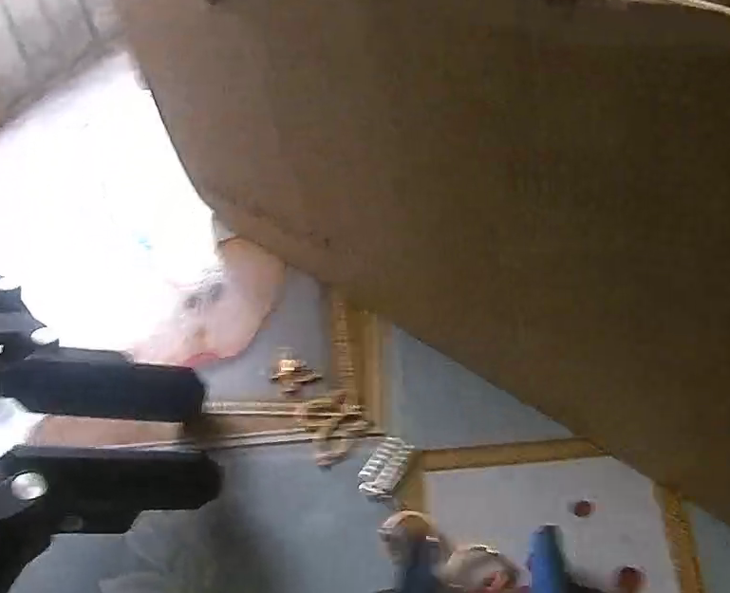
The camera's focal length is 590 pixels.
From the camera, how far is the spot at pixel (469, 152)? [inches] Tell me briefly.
From the lens, the spot at pixel (469, 152) is about 3.6 inches away.

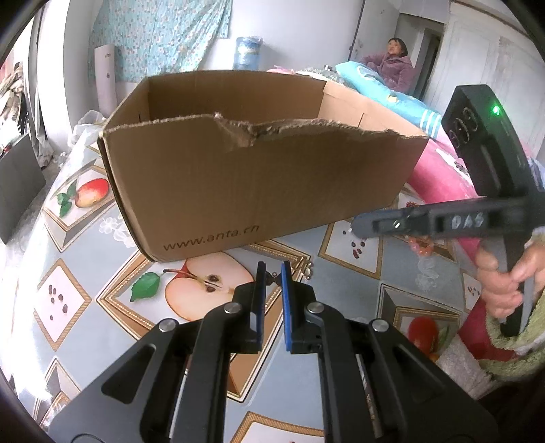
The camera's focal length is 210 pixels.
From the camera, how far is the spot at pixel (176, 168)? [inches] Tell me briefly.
From the lens, the spot at pixel (176, 168) is about 4.0 inches away.

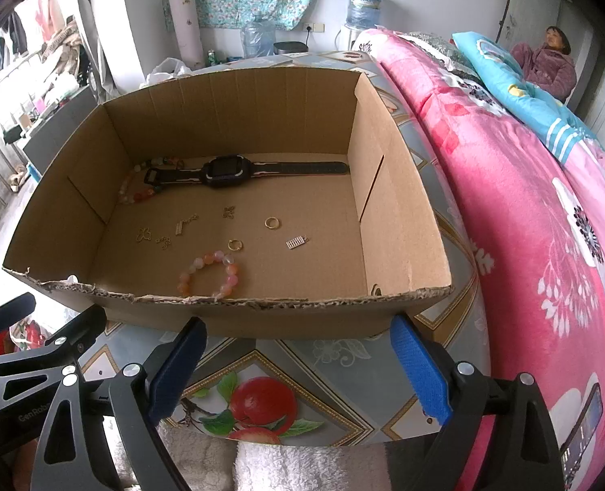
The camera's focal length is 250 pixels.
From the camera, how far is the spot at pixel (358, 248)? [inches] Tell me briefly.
From the lens, the spot at pixel (358, 248) is about 9.1 inches away.

